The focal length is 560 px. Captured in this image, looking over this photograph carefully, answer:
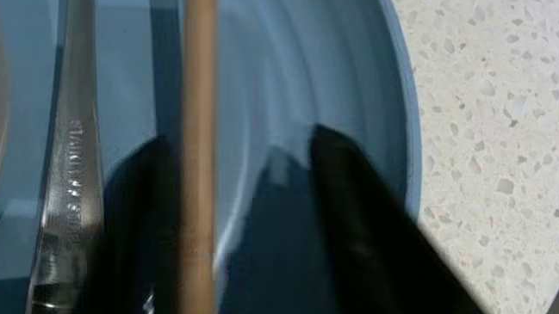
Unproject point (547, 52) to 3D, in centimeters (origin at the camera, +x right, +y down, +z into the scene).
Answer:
(8.0, -3.2, 18.4)

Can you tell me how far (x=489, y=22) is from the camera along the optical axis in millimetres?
182

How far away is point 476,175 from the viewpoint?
0.535ft

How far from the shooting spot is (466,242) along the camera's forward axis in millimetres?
155

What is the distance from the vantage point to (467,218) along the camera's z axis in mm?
157

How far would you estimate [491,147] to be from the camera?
0.167 meters

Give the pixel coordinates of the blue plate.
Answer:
(326, 39)

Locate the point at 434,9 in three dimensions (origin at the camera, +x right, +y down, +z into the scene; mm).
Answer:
(45, -44, 178)

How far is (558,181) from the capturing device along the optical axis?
0.558 ft

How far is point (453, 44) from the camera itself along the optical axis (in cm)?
17.5

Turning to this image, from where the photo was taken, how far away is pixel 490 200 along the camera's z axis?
16.1 centimetres

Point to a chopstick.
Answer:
[199, 83]
